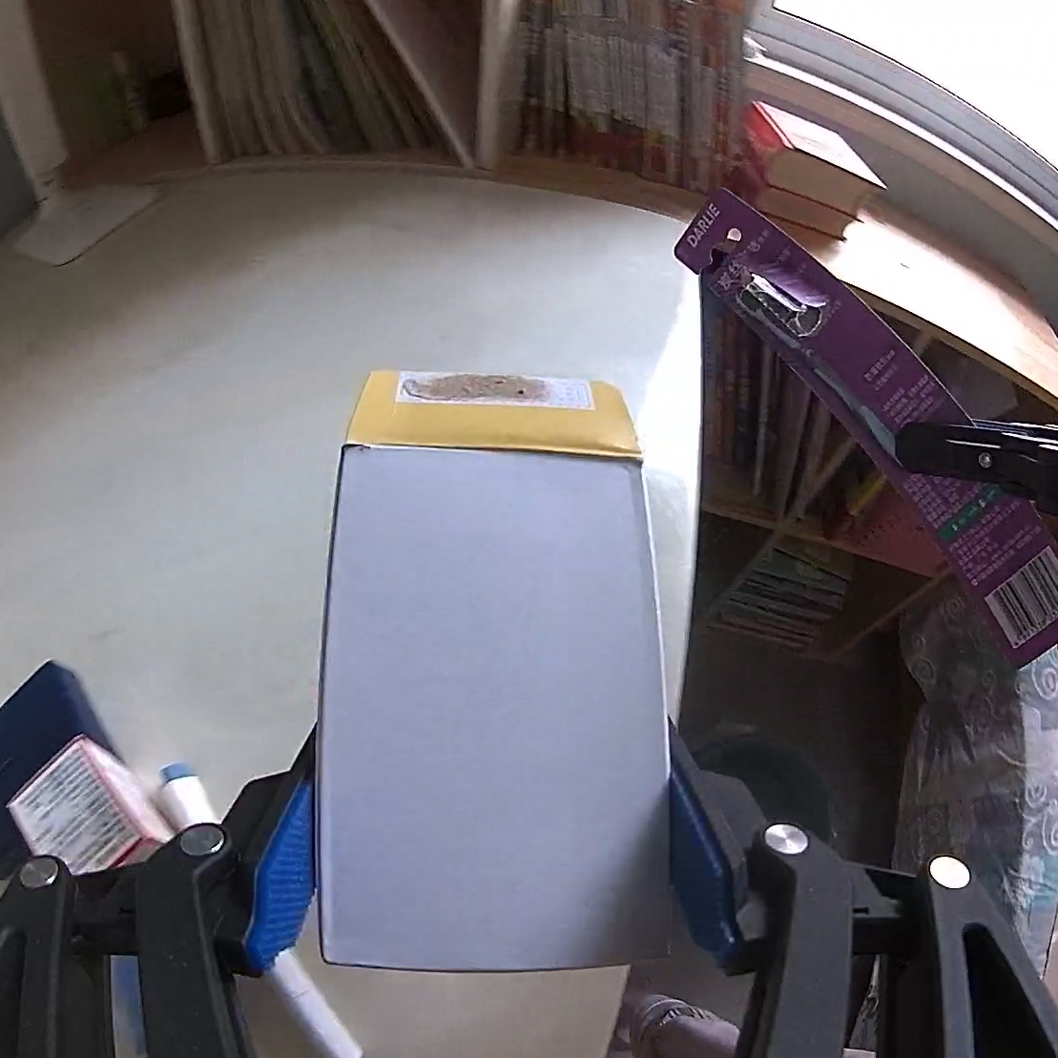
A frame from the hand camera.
Placing a thin print of this photo face down on a lightbox and looking down through the paper, which side would the white tube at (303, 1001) appear on: right or left? -> right
Suppose the robot wants the white tube dead centre in its view. Should it rotate the camera right or left? -> left
